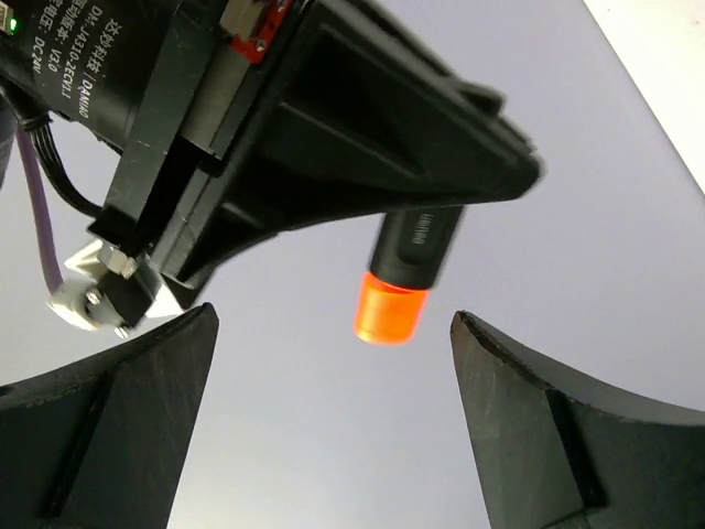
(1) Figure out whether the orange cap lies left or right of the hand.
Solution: right
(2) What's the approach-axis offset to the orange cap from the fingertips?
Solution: ~14 mm
